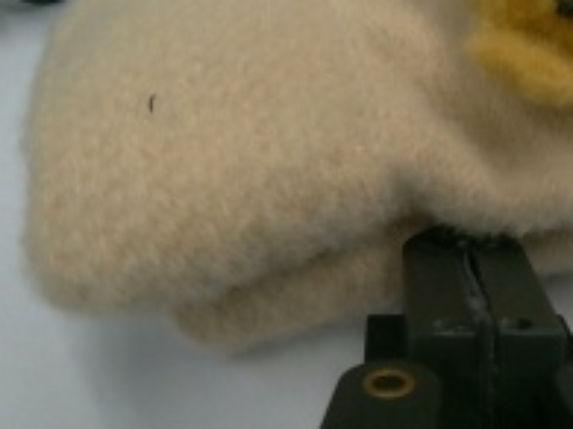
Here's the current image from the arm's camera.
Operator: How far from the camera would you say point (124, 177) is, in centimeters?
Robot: Approximately 9.4 cm
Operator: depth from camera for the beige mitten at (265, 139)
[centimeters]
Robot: Approximately 10.2 cm
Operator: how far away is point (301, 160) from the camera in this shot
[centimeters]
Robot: Approximately 9.1 cm
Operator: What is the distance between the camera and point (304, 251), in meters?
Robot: Approximately 0.091 m
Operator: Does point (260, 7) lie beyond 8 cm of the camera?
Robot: Yes
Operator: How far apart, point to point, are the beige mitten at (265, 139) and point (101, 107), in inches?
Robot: Approximately 0.9 in
